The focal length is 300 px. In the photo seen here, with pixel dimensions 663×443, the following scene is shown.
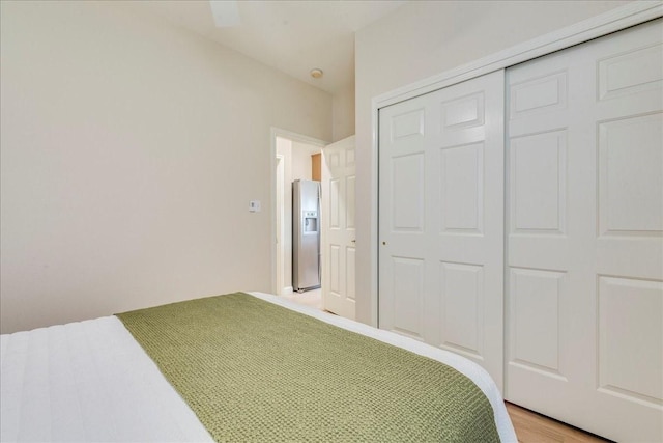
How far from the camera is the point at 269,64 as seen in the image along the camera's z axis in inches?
118

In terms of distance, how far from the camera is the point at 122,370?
0.89 m

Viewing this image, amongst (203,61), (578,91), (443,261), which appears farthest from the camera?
(203,61)

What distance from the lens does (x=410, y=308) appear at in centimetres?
222

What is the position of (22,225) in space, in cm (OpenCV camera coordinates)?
(-185, 2, 177)

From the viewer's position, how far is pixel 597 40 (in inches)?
57.8

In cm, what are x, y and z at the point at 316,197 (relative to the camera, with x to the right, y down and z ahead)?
(-24, -37, 465)

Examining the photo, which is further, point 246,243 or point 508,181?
point 246,243

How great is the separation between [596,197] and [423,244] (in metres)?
0.97

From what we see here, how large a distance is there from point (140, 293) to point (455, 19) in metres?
2.89

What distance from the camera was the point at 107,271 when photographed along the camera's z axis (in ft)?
6.76

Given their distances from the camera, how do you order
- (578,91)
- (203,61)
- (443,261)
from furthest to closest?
1. (203,61)
2. (443,261)
3. (578,91)

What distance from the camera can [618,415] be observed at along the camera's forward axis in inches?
55.9

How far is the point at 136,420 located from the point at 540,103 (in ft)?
7.13

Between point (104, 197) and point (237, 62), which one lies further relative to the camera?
point (237, 62)

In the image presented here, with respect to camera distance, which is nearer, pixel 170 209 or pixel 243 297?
pixel 243 297

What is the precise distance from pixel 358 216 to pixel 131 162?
1.78 meters

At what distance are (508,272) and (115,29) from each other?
10.1 feet

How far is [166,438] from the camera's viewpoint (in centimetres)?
62

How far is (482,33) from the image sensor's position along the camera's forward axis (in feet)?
5.94

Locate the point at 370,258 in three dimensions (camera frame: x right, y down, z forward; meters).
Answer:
(0.32, 0.31, 2.45)

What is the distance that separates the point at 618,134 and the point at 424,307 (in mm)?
1441

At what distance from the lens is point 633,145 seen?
1.38m
